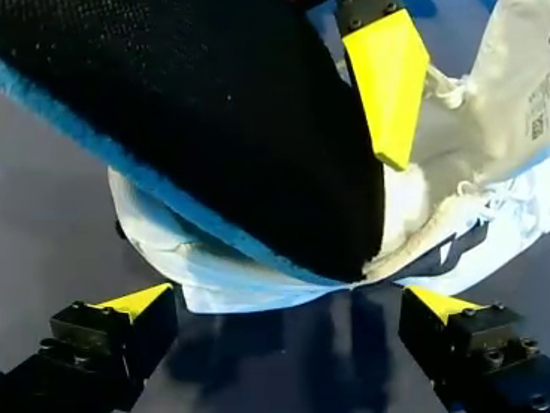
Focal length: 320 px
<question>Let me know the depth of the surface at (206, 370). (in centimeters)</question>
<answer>17.0 cm from the camera.</answer>
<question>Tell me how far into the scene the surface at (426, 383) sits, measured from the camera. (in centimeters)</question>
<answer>Estimated at 16.4 cm.</answer>
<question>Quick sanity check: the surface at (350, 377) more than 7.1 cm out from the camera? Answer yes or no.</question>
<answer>Yes</answer>
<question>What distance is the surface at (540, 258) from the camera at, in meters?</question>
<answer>Roughly 0.190 m from the viewpoint.</answer>
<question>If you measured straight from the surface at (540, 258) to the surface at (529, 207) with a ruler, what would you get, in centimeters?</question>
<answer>Straight line: 10.5 cm.</answer>
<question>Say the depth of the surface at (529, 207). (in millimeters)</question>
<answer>Looks like 133 mm.</answer>
